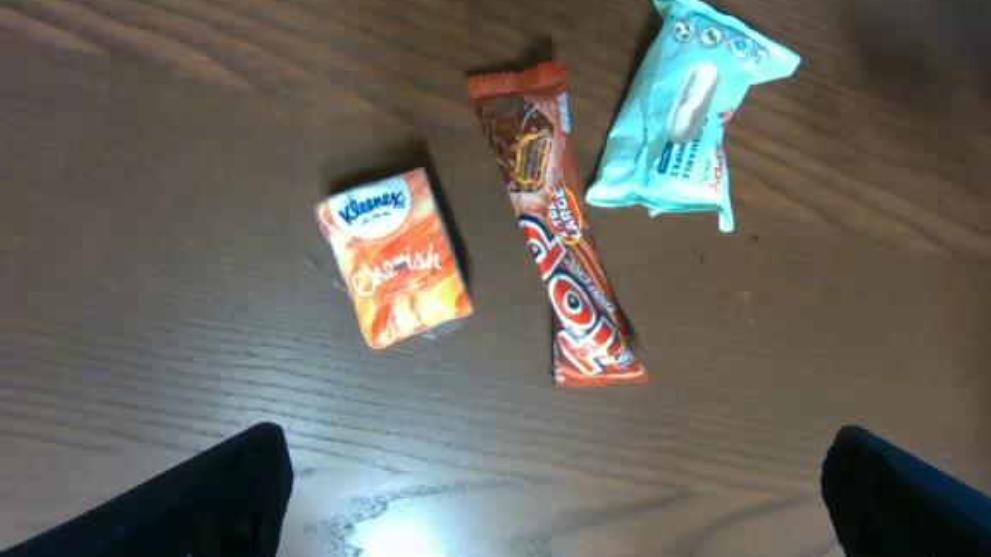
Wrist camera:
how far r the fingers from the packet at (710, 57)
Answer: About 24.4 cm.
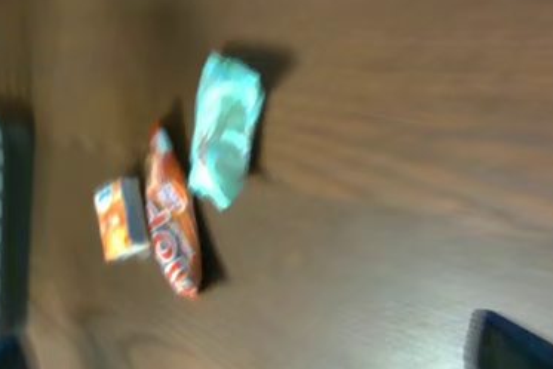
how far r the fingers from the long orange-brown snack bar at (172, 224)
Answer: About 34.9 cm.
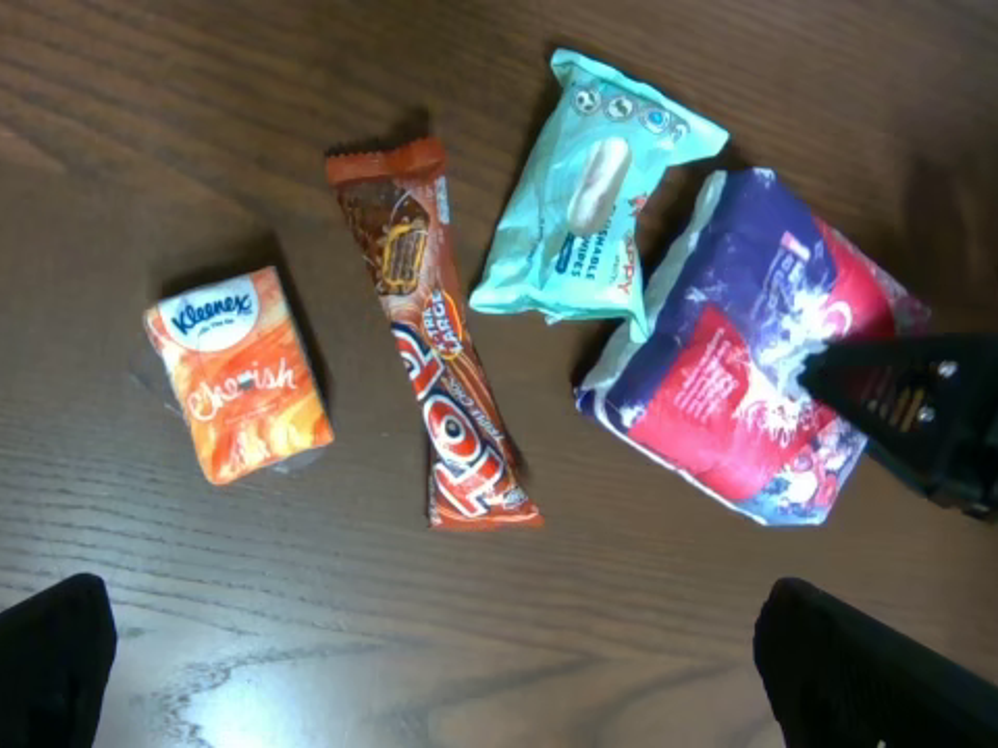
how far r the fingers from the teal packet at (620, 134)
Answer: About 24.5 cm.
